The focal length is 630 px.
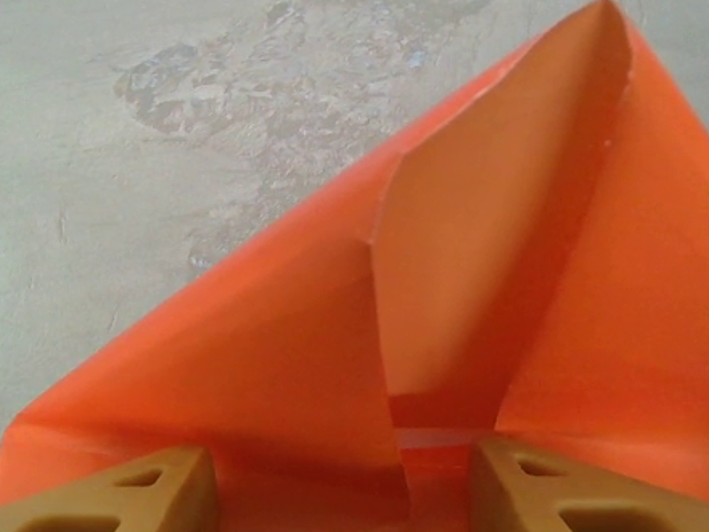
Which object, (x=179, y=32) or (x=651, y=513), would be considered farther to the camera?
(x=179, y=32)

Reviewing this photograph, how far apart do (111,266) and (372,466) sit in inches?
9.48

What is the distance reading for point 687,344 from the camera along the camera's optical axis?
0.08 metres

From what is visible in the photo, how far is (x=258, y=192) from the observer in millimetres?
317

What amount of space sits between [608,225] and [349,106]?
0.29m

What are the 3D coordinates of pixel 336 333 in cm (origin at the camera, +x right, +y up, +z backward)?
(-0.2, -0.8, -7.3)

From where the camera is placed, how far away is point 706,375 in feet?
0.28

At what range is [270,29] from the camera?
38.6cm

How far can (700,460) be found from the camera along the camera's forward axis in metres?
0.09

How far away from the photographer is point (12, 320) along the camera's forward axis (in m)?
0.28

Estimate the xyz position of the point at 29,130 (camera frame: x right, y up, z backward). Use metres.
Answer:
(-0.183, 0.076, -0.341)

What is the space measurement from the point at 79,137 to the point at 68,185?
0.114 feet

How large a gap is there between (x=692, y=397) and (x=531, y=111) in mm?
52

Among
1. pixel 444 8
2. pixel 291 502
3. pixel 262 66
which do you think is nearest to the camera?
pixel 291 502

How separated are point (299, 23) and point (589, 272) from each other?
13.95 inches

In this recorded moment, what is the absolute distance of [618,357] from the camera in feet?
0.28

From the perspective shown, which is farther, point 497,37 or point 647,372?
point 497,37

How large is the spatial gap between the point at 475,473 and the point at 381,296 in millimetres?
35

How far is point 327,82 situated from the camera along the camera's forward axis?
1.180 ft

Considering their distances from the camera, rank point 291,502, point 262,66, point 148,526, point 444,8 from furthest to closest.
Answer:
point 444,8
point 262,66
point 291,502
point 148,526

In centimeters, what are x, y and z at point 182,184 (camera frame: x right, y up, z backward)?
(-8.9, 4.2, -32.0)

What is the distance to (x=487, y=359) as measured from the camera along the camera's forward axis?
0.08 m
